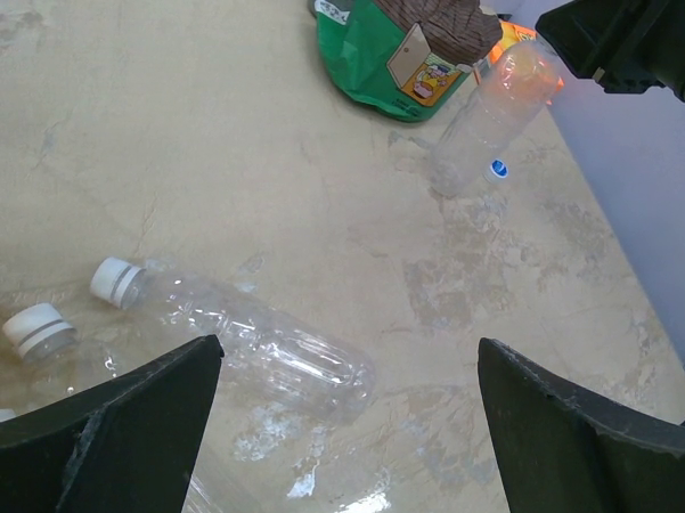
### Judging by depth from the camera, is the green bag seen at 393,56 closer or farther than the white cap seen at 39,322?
farther

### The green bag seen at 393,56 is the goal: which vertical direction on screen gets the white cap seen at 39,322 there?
up

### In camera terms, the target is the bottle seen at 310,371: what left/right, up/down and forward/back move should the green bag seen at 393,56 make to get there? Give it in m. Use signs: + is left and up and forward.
(0.076, -0.312, -0.078)

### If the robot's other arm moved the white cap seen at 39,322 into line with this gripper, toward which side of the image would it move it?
right

